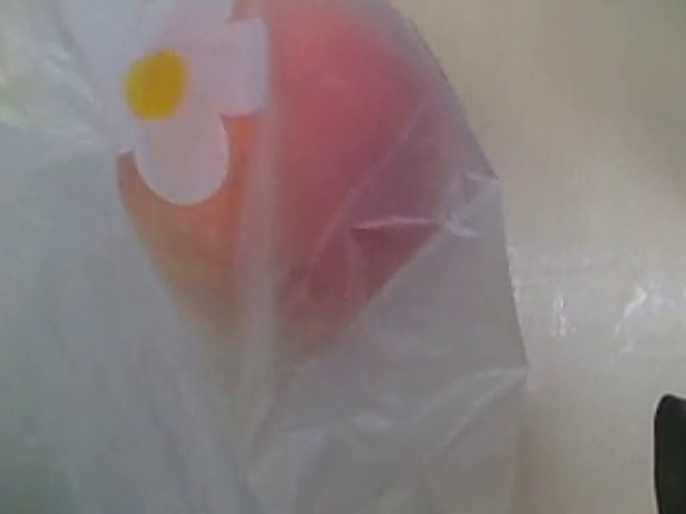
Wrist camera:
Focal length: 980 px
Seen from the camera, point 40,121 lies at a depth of 222 mm.
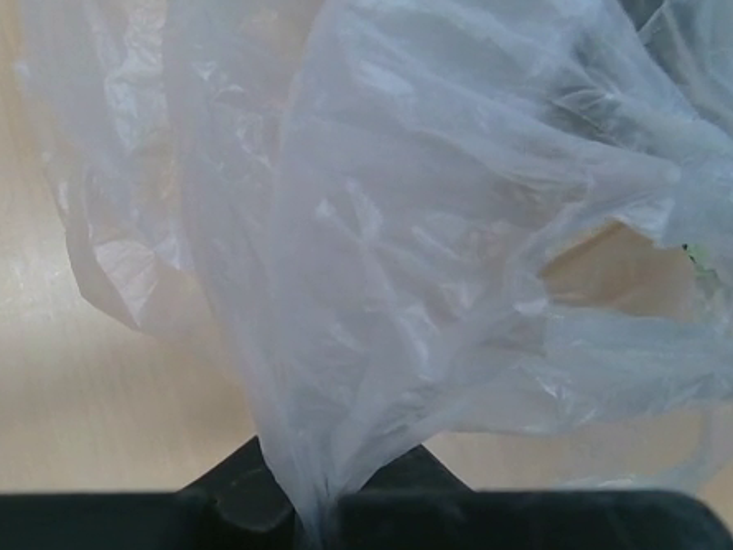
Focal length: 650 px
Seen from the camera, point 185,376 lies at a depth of 258 mm.
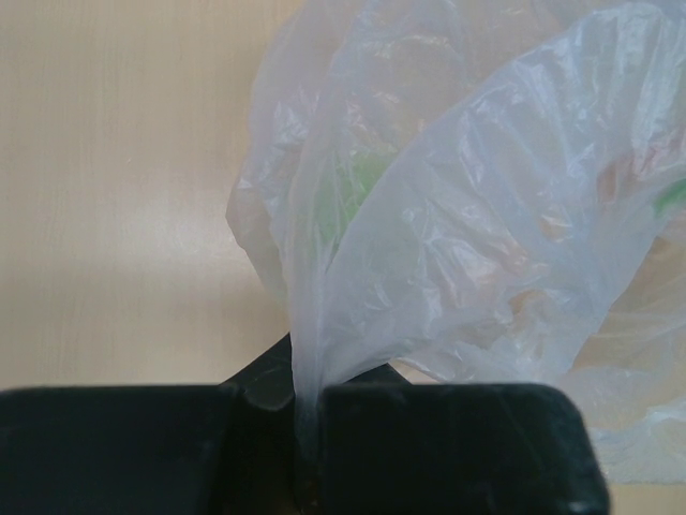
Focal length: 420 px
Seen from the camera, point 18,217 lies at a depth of 244 mm.
